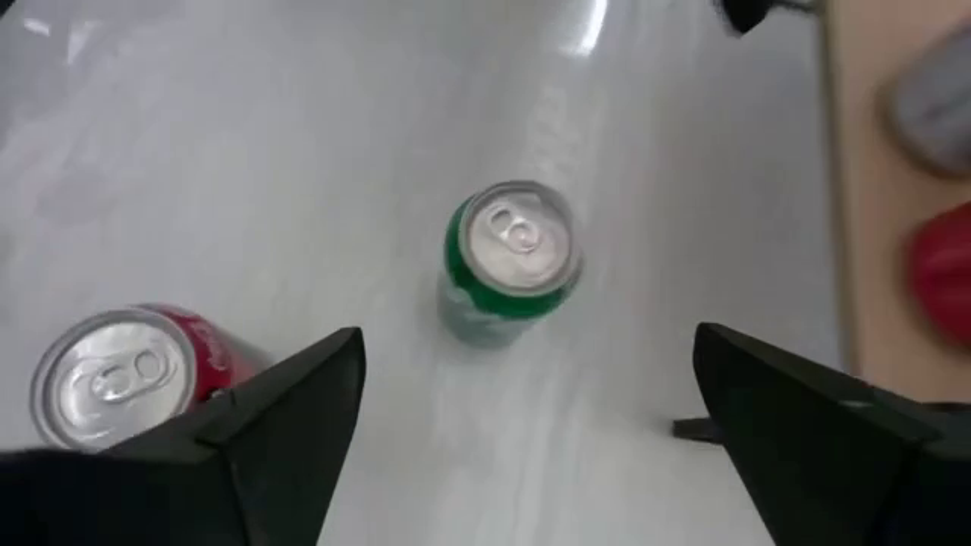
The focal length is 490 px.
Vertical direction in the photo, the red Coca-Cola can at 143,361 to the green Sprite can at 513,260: up.
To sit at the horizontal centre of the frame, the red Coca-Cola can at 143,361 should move right.
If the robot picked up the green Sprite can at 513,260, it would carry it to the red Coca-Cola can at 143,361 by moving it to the left in the frame.
